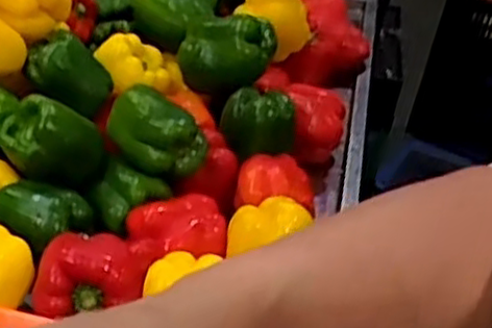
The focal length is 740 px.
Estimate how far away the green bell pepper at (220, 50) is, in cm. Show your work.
Endpoints: (176, 53), (274, 53)
True span ~ 12.2 cm
Span in pixels = 274 - 176 = 98 px
Depth = focal length * true span / span in pixels = 740 * 12.2 / 98 = 92.1 cm
